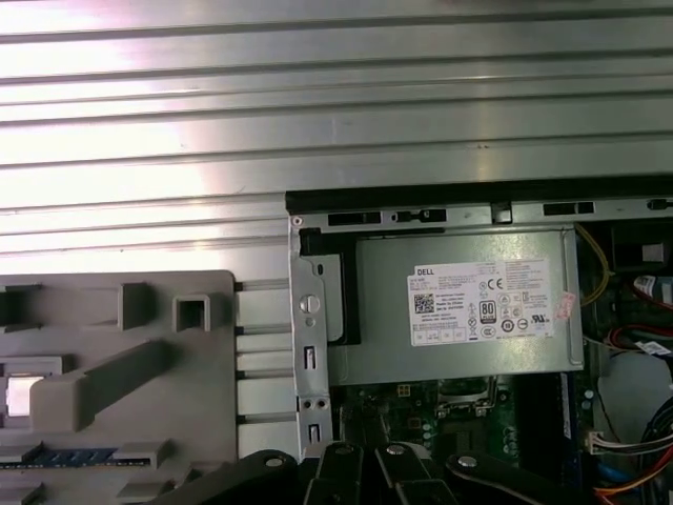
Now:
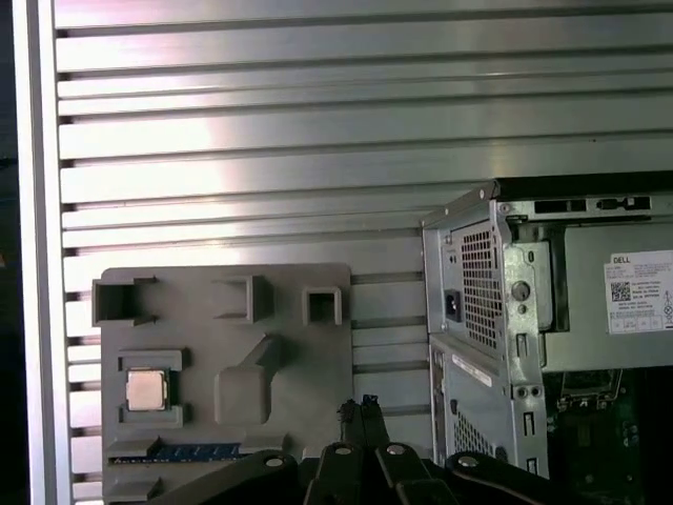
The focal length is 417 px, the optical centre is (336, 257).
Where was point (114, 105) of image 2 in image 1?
[2, 113]
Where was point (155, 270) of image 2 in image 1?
[41, 277]
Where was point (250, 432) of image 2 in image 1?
[133, 437]
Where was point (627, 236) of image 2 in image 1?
[431, 248]
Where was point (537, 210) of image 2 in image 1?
[331, 223]
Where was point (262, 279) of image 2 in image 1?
[144, 286]
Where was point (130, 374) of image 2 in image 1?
[11, 380]
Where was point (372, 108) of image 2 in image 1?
[259, 116]
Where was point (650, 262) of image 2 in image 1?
[454, 274]
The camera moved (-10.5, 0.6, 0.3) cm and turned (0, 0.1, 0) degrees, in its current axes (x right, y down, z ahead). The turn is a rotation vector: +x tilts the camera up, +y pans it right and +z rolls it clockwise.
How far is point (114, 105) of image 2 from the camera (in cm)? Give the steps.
In image 1: (2, 113)
Lens distortion: small
Without the rotation = (2, 113) rotated by (0, -0.1, 0) degrees = (1, 113)
Disparity in x = 1 - 114 = -113 px
Pixels from centre = 1 - 336 = -335 px
Depth = (focal length * move right - pixels from centre * move ahead) / disparity = (417 * (-10.5) - (-335) * 0.3) / (-113) = (-4378.5 - (-100.5)) / (-113) = -4278 / (-113) = 37.9 cm
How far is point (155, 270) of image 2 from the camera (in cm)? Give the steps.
In image 1: (41, 277)
Lens distortion: small
Without the rotation = (41, 277) rotated by (0, -0.1, 0) degrees = (40, 277)
Disparity in x = 40 - 155 = -115 px
Pixels from centre = 40 - 336 = -296 px
Depth = (focal length * move right - pixels from centre * move ahead) / disparity = (417 * (-10.5) - (-296) * 0.3) / (-115) = (-4378.5 - (-88.8)) / (-115) = -4289.7 / (-115) = 37.3 cm
